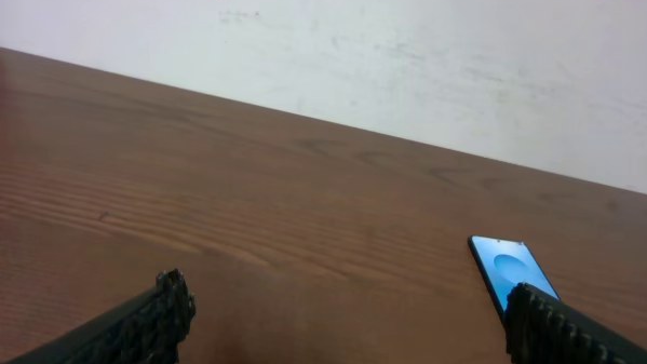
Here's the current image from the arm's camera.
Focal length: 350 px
* **the phone @ (508, 265) L/R of the fingertips:** right
* **forward gap from the jaw tips along the gripper's pointing direction to the phone @ (508, 265) (centimetres):** 23.2
